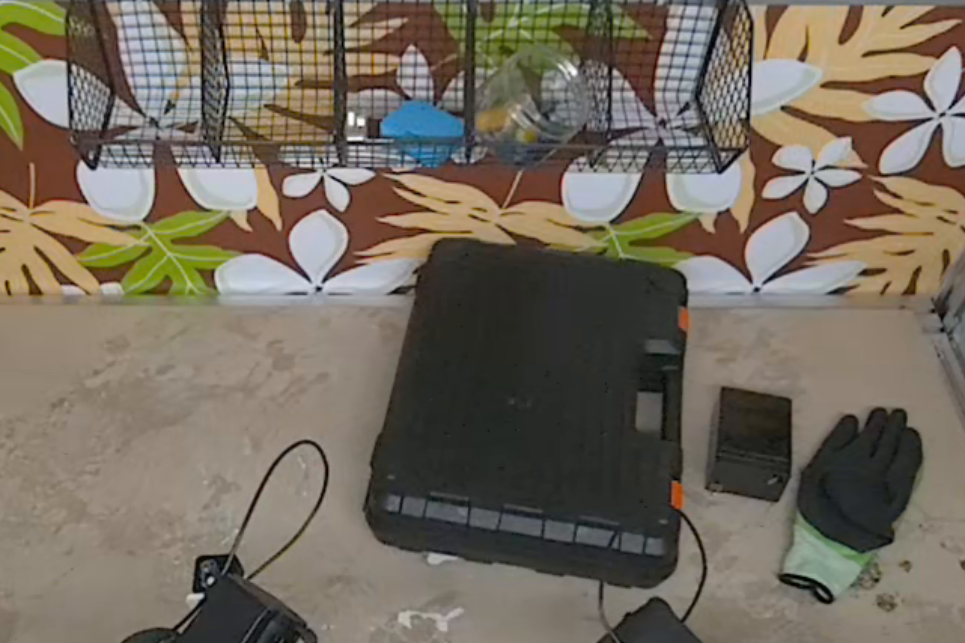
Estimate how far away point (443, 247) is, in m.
1.194
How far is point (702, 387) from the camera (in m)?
1.147
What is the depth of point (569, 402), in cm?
104.0
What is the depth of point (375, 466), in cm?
101.7
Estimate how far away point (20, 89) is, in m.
1.054
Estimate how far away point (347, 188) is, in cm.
115.1
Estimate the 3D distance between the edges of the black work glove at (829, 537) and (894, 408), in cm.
16.8
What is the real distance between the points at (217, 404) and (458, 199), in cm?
33.2
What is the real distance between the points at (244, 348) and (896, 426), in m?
0.675
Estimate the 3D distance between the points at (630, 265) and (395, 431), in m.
0.365
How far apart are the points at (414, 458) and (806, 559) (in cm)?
36.8
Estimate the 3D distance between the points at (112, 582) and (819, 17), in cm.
82.7
